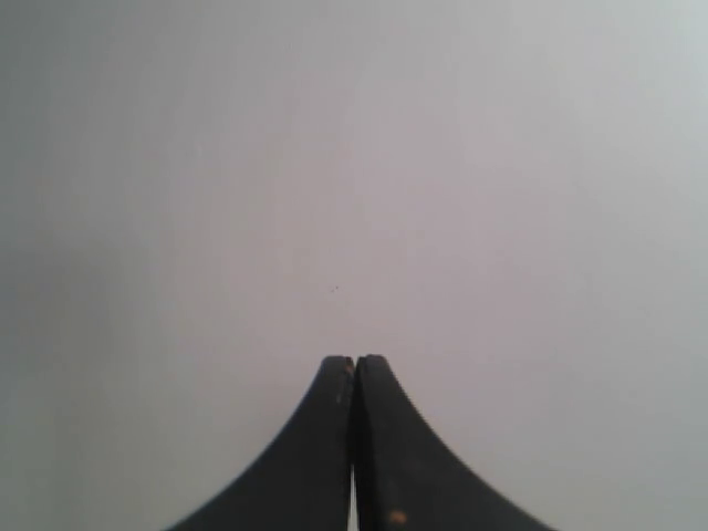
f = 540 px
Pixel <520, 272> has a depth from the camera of 28 cm.
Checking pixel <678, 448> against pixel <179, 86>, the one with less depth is pixel <678, 448>.
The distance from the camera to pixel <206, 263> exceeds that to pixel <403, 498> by 22 cm.
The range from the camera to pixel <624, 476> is 26 cm.
